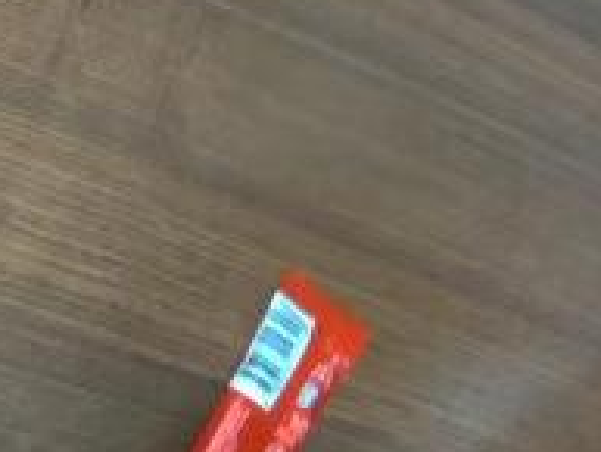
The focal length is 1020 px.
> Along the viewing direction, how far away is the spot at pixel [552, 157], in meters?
0.382 meters
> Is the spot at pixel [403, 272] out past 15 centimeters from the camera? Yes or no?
yes
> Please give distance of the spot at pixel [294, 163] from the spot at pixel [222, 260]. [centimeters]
3.9 centimeters
